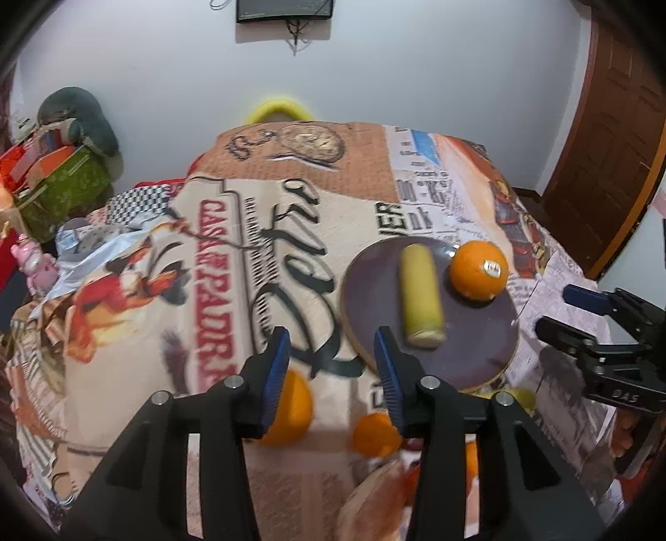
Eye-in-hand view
Input: Checking: how far is pixel (451, 318) from my camera right now? [millimeters]
Output: 239 mm, roughly.
Input: What's nearer the camera in this picture, pixel (360, 345) or pixel (439, 88)?
Output: That's pixel (360, 345).
Input: I need to know which of pixel (392, 250) and pixel (322, 162) is farther from the camera.
Output: Pixel (322, 162) is the more distant one.
Input: In terms of distance from the camera, does pixel (189, 73) exceed pixel (139, 256)? True or false?
Output: true
